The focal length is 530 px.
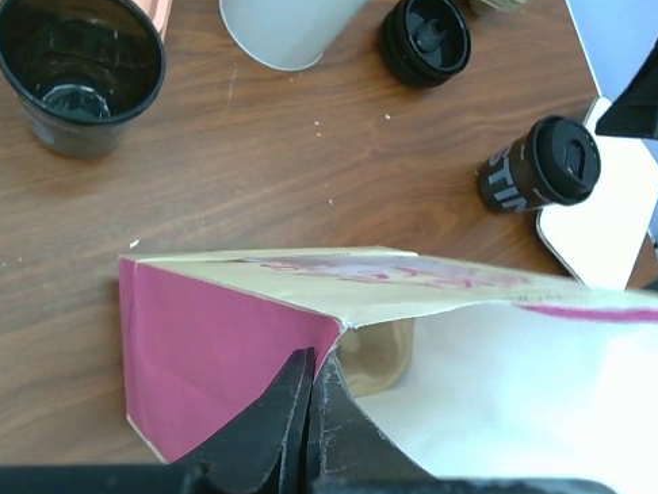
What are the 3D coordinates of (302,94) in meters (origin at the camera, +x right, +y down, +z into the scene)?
(-0.024, -0.139, 0.490)

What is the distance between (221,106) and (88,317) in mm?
201

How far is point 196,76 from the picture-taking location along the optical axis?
1.461 ft

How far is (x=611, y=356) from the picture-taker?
263 millimetres

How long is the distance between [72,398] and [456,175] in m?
0.412

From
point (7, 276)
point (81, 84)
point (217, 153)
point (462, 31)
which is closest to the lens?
point (7, 276)

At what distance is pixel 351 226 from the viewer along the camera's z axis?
19.08 inches

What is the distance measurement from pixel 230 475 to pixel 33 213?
0.358 m

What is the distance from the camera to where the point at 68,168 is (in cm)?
38.3

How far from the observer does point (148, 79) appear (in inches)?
13.40

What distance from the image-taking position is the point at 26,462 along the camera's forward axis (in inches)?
13.10

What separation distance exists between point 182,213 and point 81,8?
0.496 feet

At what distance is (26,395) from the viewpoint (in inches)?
13.42

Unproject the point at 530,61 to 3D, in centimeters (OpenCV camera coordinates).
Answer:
(25.1, -23.1, 66.0)

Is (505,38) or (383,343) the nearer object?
(383,343)

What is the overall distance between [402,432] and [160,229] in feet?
0.763

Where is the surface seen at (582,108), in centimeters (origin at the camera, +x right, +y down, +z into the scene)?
(33.6, -18.2, 69.3)

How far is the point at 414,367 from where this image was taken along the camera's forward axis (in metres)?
0.343

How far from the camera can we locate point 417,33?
528mm

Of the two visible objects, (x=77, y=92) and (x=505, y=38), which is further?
(x=505, y=38)

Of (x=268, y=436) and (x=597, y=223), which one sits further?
(x=597, y=223)

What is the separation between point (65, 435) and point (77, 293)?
0.312 feet

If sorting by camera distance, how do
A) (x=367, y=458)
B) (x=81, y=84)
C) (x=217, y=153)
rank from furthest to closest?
(x=217, y=153) → (x=81, y=84) → (x=367, y=458)
